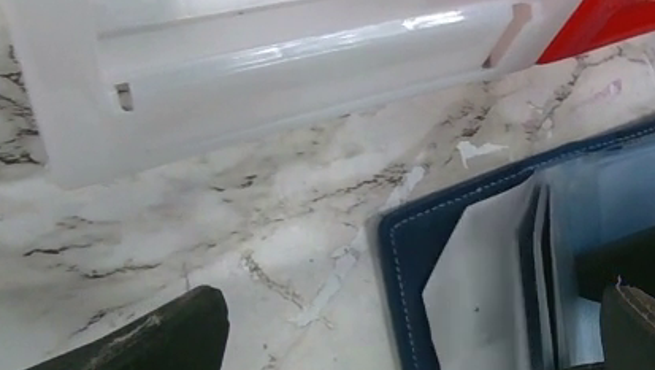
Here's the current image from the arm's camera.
Quick one: depth of the point at 584,29? Give it in mm.
Answer:
173
the point at 164,331 vs the point at 436,339, which is further away
Answer:
point at 436,339
depth of the point at 384,75
Give it in mm.
Answer:
160
